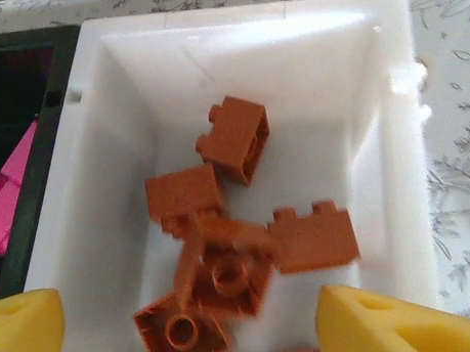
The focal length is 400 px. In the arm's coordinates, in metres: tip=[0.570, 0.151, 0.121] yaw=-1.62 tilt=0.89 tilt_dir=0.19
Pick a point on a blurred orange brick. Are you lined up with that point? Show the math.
Blurred orange brick: at (228, 268)
Where the gripper would land if lowered straight down: (233, 315)
Offset right in the image ≈ -0.001 m
Offset up in the image ≈ 0.017 m
Image right, in the arm's axes = (cos(yaw), sin(yaw)) = (cos(-1.62), sin(-1.62)) = (-0.049, -0.999)
Image up, in the arm's axes = (-sin(yaw), cos(yaw)) = (0.999, -0.049)
Move = offset right * image right + offset up * image up = -0.001 * (-0.049, -0.999) + 0.017 * (0.999, -0.049) = (0.017, 0.000) m
Target = tip + move = (0.570, 0.151) + (0.017, 0.000) = (0.587, 0.151) m
Length of the move = sqrt(0.017^2 + 0.000^2) = 0.017 m
Lined up (within 0.02 m)? 0.017 < 0.02, so yes
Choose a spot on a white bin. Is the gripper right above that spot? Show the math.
White bin: at (244, 24)
Where the gripper would land if lowered straight down: (233, 315)
Offset right in the image ≈ 0.017 m
Offset up in the image ≈ 0.095 m
Image right, in the arm's axes = (cos(yaw), sin(yaw)) = (cos(-1.62), sin(-1.62)) = (-0.049, -0.999)
Image up, in the arm's axes = (-sin(yaw), cos(yaw)) = (0.999, -0.049)
Move = offset right * image right + offset up * image up = 0.017 * (-0.049, -0.999) + 0.095 * (0.999, -0.049) = (0.094, -0.022) m
Target = tip + move = (0.570, 0.151) + (0.094, -0.022) = (0.664, 0.129) m
Length of the move = sqrt(0.094^2 + (-0.022)^2) = 0.097 m
Lined up (within 0.02 m)? 0.097 >= 0.02, so no
